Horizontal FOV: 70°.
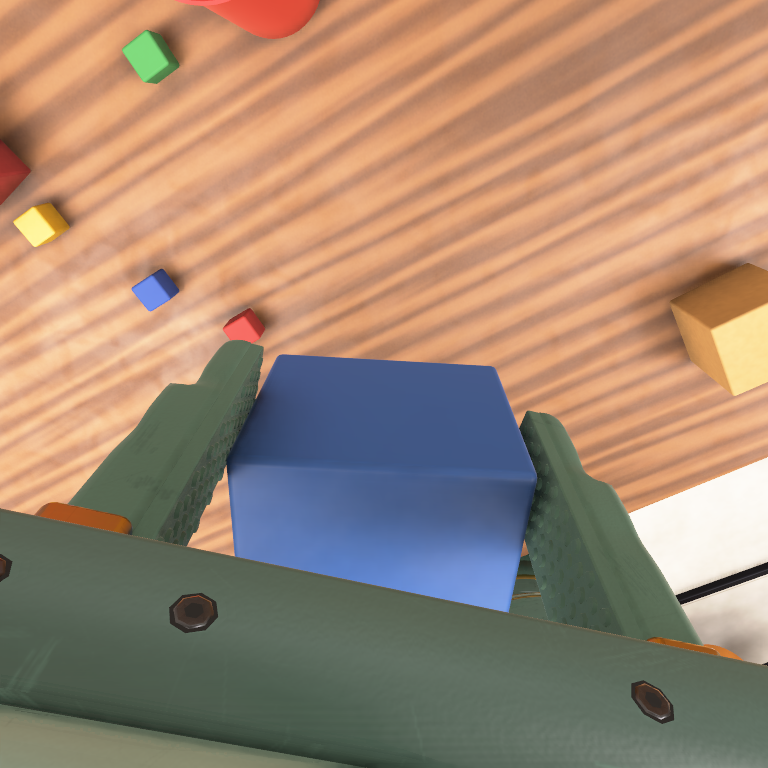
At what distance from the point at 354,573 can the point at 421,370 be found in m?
0.063

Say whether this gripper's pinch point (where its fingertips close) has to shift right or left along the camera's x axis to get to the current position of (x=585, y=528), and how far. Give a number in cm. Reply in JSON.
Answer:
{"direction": "right", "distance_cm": 3.8}

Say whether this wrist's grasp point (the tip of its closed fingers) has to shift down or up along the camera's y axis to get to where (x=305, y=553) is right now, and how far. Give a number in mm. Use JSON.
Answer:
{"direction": "down", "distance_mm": 34}

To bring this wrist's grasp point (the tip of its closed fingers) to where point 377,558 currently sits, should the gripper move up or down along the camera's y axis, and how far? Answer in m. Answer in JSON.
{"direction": "down", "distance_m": 0.035}

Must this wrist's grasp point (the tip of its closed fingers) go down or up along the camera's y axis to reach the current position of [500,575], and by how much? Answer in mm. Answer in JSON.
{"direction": "down", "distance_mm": 40}

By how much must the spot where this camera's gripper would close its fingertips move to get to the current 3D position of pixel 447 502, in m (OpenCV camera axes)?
(0.013, 0.020, -0.028)

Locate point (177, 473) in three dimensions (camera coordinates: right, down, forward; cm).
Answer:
(-3.5, 1.5, 9.3)

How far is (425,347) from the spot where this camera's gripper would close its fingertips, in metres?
0.302

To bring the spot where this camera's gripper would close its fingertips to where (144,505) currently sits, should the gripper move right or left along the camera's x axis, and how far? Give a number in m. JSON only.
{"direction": "left", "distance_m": 0.038}

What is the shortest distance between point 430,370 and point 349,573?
6.5 centimetres

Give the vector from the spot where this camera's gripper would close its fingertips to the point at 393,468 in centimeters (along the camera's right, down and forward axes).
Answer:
(0.1, 1.2, -3.1)

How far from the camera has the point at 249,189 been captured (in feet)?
1.307

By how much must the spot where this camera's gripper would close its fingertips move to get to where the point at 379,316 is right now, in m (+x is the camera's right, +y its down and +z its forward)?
(-0.005, -0.061, 0.287)

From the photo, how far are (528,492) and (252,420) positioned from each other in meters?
0.068

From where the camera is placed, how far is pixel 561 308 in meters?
0.434

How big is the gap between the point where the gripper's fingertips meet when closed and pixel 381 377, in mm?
12

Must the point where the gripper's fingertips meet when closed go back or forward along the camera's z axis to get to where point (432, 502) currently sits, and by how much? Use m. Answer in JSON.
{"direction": "back", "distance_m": 0.028}

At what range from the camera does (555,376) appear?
1.511 ft

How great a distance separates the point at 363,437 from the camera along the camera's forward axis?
0.131m

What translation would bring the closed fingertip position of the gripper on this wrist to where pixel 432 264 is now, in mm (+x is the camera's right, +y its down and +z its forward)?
(36, -99, 268)
